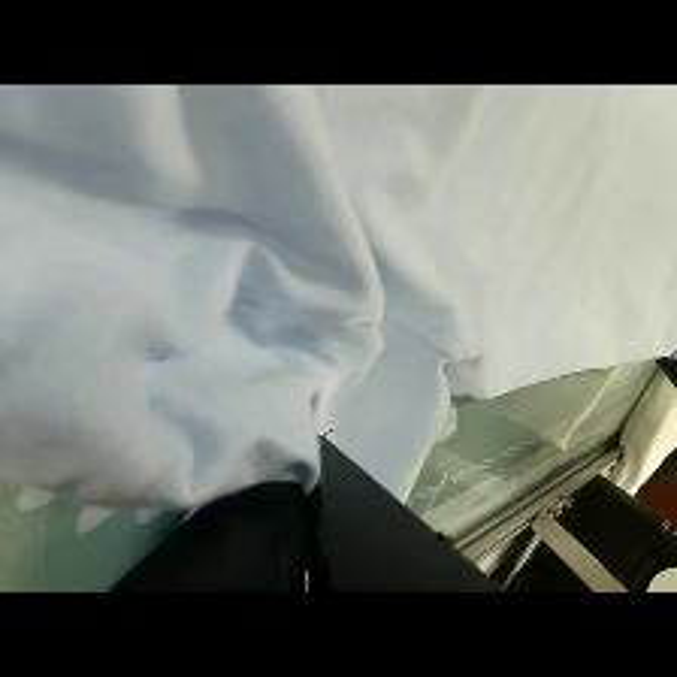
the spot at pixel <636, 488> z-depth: 77 cm.
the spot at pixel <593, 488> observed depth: 64 cm.
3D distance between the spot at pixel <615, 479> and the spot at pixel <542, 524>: 24 cm.
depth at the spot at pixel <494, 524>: 49 cm.
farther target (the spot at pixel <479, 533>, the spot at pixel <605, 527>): The spot at pixel <605, 527>.
